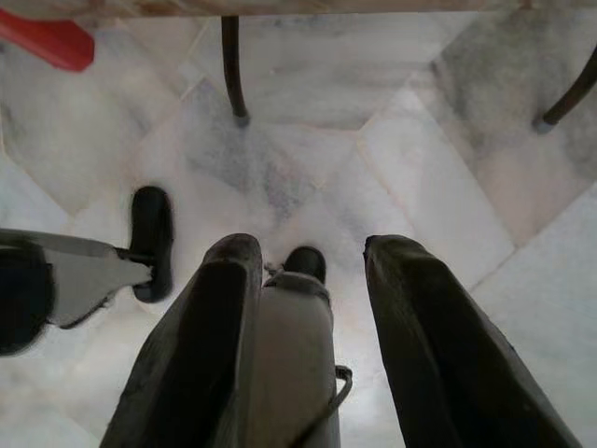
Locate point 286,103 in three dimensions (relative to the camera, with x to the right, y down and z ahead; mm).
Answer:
(-19, -191, 628)

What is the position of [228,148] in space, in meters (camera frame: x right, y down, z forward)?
(-0.120, -0.116, 0.638)

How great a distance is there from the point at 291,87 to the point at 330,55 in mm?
83

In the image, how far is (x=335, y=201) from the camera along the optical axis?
63.0 cm

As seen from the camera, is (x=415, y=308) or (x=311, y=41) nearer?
(x=415, y=308)

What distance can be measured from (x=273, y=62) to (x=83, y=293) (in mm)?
451

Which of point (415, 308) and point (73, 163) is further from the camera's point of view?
point (73, 163)

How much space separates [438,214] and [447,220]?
0.059 ft

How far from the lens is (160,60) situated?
0.636 m

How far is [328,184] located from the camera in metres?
0.630

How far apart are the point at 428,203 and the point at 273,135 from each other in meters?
0.284

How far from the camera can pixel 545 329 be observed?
62.4cm

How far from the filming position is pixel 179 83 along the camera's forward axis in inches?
25.04

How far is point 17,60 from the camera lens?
0.653m

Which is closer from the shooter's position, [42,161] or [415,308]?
[415,308]

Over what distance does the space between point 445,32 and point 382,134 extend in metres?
0.194

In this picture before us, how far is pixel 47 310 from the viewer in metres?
0.362

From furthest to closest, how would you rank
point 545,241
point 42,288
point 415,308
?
point 545,241, point 42,288, point 415,308

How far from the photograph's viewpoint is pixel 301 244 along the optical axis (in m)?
0.637

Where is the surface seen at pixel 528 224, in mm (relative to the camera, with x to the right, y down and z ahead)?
(385, 13, 618)

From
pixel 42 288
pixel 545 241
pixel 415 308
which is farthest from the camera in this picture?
pixel 545 241

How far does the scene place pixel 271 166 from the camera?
0.634m

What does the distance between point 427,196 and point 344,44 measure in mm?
288
